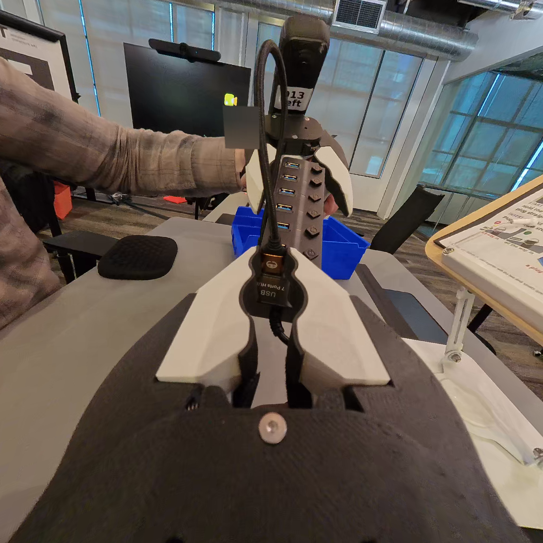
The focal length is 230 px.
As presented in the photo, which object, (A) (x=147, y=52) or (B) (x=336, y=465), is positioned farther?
(A) (x=147, y=52)

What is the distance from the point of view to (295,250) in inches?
5.00

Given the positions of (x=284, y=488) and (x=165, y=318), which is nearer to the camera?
(x=284, y=488)

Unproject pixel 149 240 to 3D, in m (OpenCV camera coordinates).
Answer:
(-0.285, -0.072, 0.532)

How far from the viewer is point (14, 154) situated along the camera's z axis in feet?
1.028

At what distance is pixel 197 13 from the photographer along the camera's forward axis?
3.722 m

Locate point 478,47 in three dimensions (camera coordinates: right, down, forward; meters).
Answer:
(2.973, -3.212, 3.265)

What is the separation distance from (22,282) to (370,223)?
15.805 feet

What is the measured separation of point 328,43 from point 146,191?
346mm

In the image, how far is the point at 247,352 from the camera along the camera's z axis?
0.232 ft

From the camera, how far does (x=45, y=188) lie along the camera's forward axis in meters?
0.722

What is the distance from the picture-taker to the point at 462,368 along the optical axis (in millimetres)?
359

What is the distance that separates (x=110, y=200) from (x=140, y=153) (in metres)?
3.515

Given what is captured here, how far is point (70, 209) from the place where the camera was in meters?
2.537

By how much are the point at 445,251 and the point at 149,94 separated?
13.937 feet

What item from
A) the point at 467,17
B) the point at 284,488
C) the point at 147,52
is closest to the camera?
the point at 284,488

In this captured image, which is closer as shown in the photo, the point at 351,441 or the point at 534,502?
the point at 351,441

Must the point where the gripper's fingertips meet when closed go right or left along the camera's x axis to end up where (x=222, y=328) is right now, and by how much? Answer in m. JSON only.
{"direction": "left", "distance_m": 0.017}

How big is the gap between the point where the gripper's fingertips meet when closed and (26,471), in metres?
0.269

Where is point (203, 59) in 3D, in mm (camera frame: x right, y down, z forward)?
(-886, -2773, 2981)

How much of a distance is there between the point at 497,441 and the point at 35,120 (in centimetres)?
69.6

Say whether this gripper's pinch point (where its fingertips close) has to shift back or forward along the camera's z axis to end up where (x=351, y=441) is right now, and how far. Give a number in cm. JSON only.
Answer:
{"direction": "back", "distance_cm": 10.5}

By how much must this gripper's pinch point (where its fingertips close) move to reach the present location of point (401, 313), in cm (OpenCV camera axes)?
(27.1, 10.3, 32.4)

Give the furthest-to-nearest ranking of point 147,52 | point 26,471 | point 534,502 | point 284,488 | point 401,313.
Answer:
point 147,52
point 401,313
point 534,502
point 26,471
point 284,488

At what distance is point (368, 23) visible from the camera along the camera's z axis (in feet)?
10.543

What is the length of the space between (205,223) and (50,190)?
50.4 cm

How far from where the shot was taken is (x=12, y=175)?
109.1 cm
